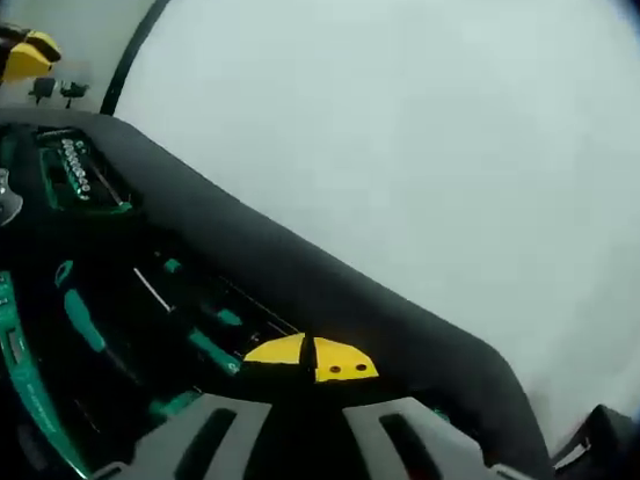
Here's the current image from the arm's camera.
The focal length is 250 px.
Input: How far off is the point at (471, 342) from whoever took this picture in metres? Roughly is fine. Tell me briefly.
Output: Roughly 0.29 m.
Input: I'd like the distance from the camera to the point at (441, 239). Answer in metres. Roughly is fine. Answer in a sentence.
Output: The depth is 0.33 m.
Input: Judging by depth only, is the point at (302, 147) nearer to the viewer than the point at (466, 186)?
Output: No
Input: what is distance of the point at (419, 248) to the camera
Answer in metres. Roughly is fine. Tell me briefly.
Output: About 0.35 m from the camera.
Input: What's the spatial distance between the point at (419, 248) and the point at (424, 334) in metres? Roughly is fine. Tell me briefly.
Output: Approximately 0.14 m.
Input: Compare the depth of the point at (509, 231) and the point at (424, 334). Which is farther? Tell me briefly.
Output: The point at (509, 231), by depth.
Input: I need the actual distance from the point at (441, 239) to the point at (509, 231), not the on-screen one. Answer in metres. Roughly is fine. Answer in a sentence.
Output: The distance is about 0.12 m.
